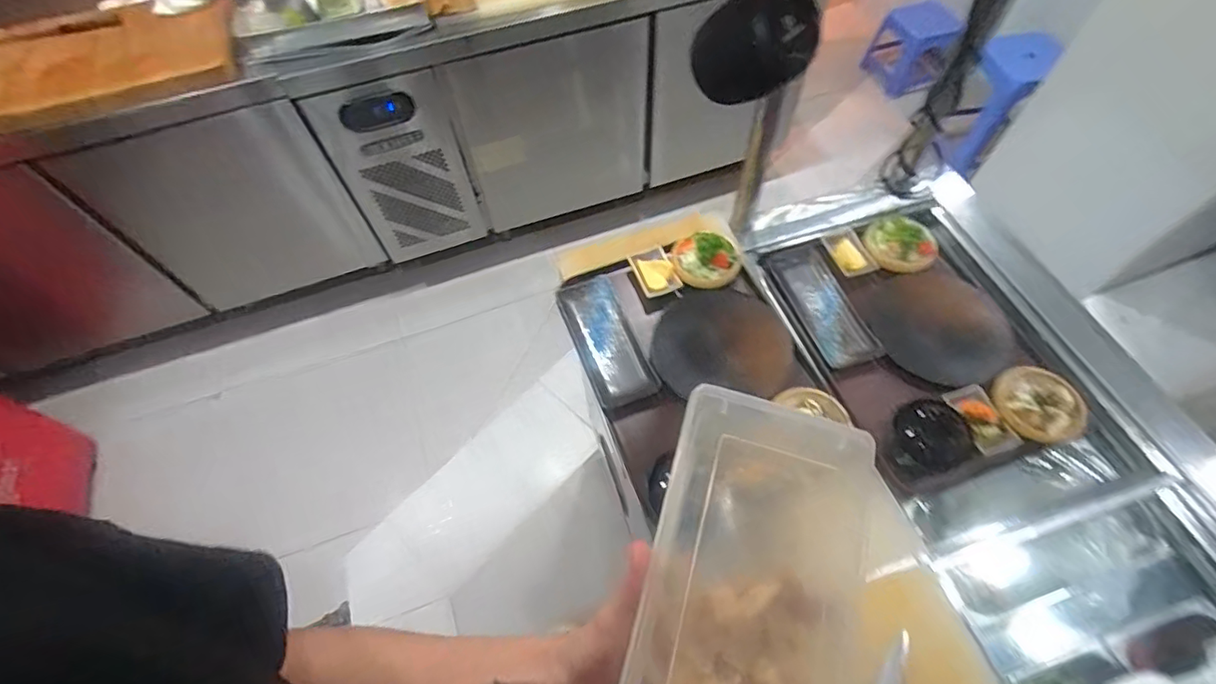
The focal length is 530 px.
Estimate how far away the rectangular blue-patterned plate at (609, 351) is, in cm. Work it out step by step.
Endpoints: (576, 283), (635, 402)
Actual size ≈ 19.7 cm
Size in the image = sqrt((635 - 576)^2 + (402 - 283)^2) = 133 px
Depth = focal length * actual size / size in the image = 530 * 19.7 / 133 = 78.5 cm
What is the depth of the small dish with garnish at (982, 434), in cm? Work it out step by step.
Endpoints: (957, 389), (1005, 452)
Actual size ≈ 10.7 cm
Size in the image = sqrt((1005 - 957)^2 + (452 - 389)^2) = 79 px
Depth = focal length * actual size / size in the image = 530 * 10.7 / 79 = 71.8 cm
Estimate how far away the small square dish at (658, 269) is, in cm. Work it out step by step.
Endpoints: (644, 250), (666, 295)
Actual size ≈ 7.8 cm
Size in the image = sqrt((666 - 644)^2 + (295 - 250)^2) = 50 px
Depth = focal length * actual size / size in the image = 530 * 7.8 / 50 = 82.7 cm
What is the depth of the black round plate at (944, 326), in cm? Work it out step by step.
Endpoints: (902, 274), (980, 384)
Actual size ≈ 20.1 cm
Size in the image = sqrt((980 - 902)^2 + (384 - 274)^2) = 135 px
Depth = focal length * actual size / size in the image = 530 * 20.1 / 135 = 78.9 cm
